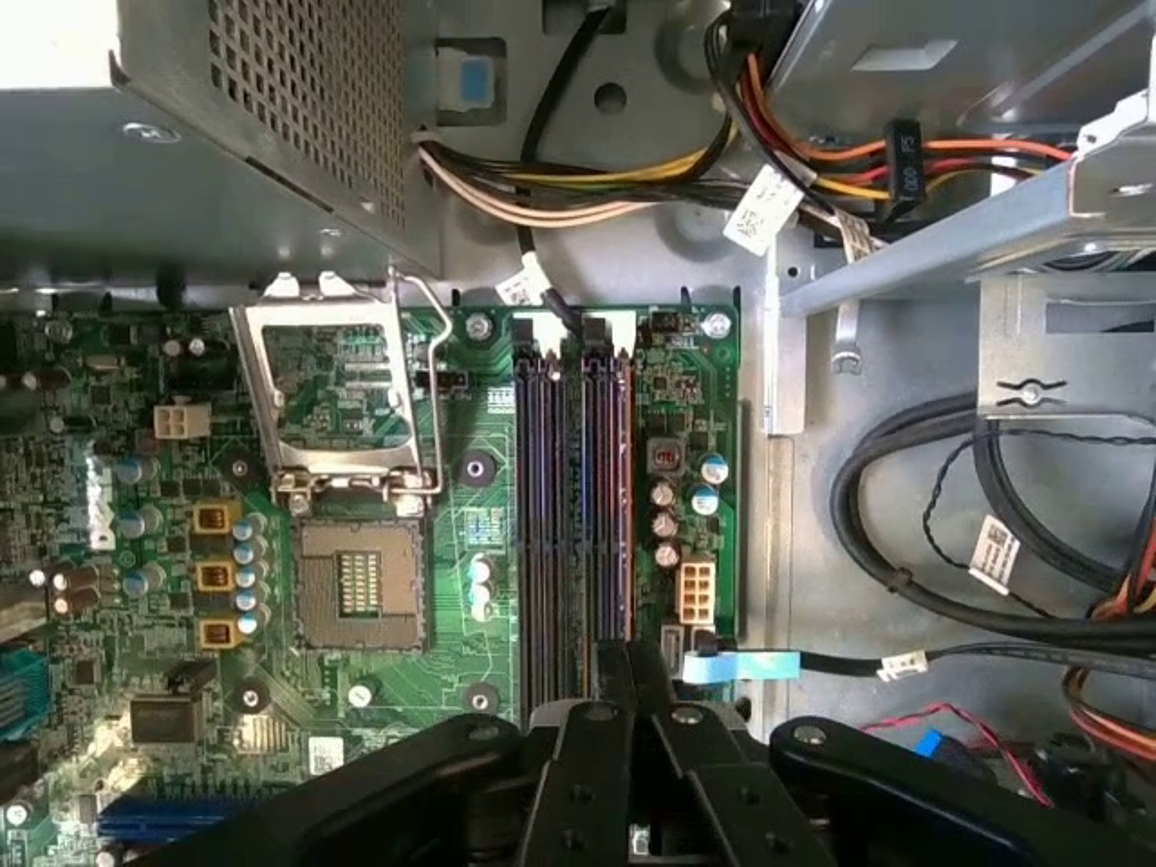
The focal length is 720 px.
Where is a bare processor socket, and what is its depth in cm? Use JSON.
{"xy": [362, 587], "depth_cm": 22.4}
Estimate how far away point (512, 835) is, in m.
0.104
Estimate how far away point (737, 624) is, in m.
0.223
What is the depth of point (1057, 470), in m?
0.225
